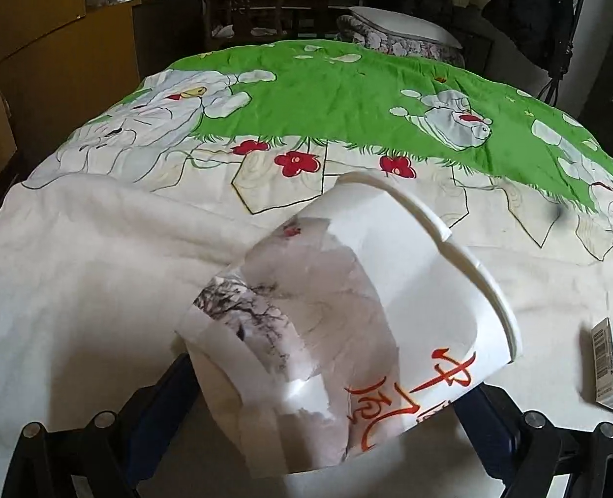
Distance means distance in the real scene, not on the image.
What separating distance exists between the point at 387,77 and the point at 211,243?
0.357m

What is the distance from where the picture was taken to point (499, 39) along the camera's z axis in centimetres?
139.3

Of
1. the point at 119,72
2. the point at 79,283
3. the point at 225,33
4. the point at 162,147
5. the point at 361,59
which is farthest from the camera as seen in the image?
the point at 225,33

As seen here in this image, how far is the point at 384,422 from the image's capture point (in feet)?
0.213

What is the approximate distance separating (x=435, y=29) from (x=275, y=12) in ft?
3.335

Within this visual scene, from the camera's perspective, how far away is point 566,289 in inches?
5.23

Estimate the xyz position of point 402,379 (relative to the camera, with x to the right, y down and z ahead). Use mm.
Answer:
(23, 32, 67)

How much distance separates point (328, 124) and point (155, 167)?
0.135 metres

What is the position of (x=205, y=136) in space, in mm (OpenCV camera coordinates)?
(-76, -85, 208)

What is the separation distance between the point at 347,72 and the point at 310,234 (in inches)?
13.84

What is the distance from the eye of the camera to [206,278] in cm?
12.8

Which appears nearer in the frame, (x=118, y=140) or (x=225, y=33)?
(x=118, y=140)

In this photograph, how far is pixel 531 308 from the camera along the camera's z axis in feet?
0.407

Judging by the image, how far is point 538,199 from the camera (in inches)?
6.79

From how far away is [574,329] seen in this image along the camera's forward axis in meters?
0.115

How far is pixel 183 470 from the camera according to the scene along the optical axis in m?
0.076

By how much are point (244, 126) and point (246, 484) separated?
0.226 meters

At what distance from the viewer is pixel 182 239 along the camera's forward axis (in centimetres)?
13.5

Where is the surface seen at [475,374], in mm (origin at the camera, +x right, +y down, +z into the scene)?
(44, 33, 66)

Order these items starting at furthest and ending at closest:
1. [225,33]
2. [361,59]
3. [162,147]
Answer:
1. [225,33]
2. [361,59]
3. [162,147]

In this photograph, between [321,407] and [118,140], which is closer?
[321,407]

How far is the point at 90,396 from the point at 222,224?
0.310 ft

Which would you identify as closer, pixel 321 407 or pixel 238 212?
pixel 321 407
